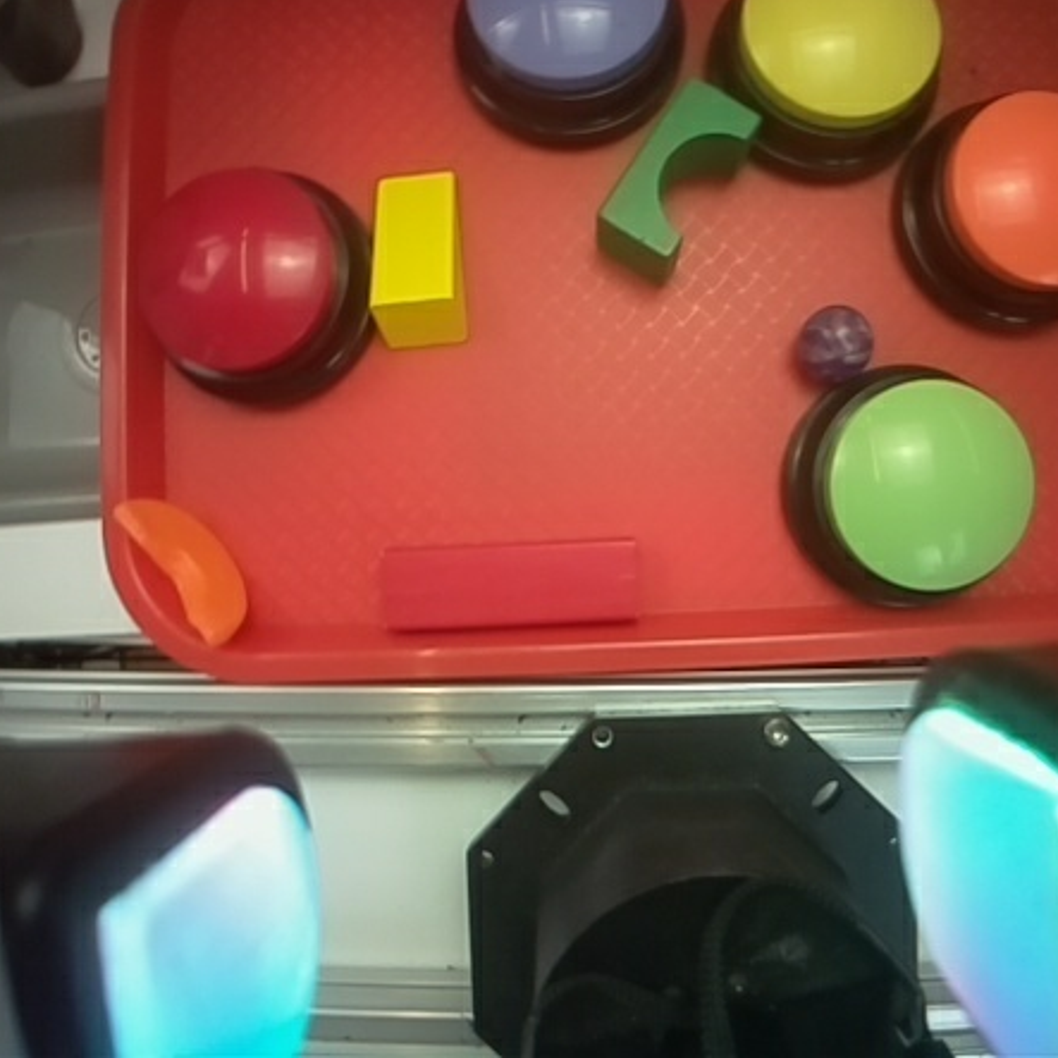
Which side edge of the image is the orange button @ [1037, 197] not nearer to than the purple button @ [574, 15], left or right?
A) left
B) right
Answer: A)
Seen from the camera, in which direction would pushing the purple button @ [574, 15] sideways first bring it nearer to the orange button @ [1037, 197]: right or left?
A) left
B) right
Answer: B)
